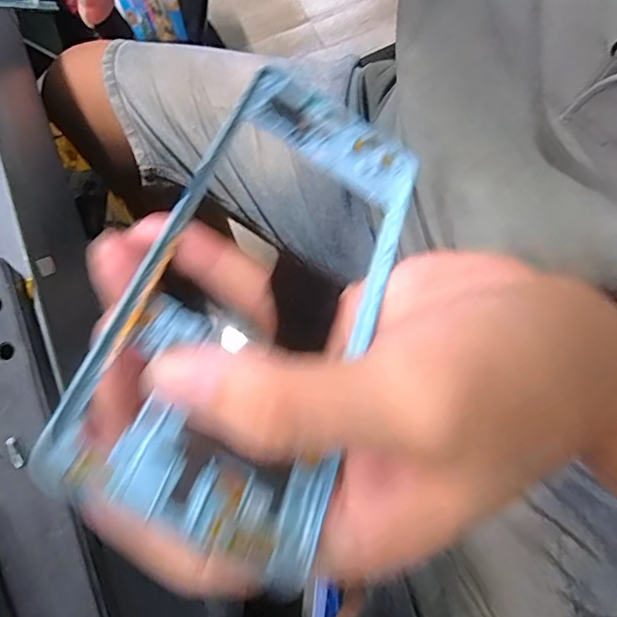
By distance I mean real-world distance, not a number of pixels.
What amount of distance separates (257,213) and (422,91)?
220mm

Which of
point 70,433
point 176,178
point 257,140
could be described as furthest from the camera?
point 176,178

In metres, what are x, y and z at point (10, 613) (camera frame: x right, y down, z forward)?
(-0.095, 0.096, 0.161)

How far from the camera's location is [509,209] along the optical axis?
32.3 centimetres

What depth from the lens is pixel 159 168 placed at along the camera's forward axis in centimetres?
51.0

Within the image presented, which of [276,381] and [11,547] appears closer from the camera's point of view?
[276,381]

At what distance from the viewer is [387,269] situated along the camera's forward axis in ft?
0.60

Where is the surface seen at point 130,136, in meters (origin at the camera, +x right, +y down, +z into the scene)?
(-0.183, -0.178, 0.490)

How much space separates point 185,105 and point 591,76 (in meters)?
0.35

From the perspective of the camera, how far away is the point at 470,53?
12.04 inches

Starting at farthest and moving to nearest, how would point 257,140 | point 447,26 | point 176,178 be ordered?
point 176,178, point 257,140, point 447,26

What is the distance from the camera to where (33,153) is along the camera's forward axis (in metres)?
0.59

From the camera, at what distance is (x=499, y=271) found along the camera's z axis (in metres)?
0.17

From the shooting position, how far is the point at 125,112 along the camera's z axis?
478mm

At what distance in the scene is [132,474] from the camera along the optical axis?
0.12 meters

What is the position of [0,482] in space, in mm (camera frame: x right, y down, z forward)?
(-110, 61, 174)

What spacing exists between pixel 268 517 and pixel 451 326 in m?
0.07

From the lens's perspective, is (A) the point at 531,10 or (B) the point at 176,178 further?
(B) the point at 176,178

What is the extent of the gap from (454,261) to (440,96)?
0.19 meters

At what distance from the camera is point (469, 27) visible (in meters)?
0.30

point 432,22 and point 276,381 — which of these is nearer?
point 276,381

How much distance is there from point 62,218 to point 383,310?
0.60 m

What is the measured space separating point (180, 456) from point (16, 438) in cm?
8.5
